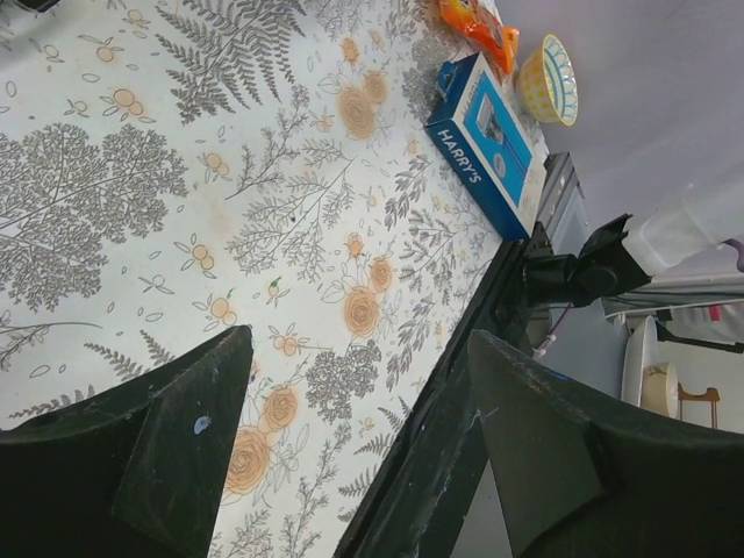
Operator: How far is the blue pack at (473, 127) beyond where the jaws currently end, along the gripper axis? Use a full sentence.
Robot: The gripper's remaining advance to be level with the blue pack at (473, 127) is 35 cm.
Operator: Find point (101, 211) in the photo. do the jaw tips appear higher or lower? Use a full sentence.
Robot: The jaw tips are lower in the photo.
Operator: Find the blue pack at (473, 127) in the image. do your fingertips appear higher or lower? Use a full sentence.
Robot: In the image, the fingertips appear lower than the blue pack at (473, 127).
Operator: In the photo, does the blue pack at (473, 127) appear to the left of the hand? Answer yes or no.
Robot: no
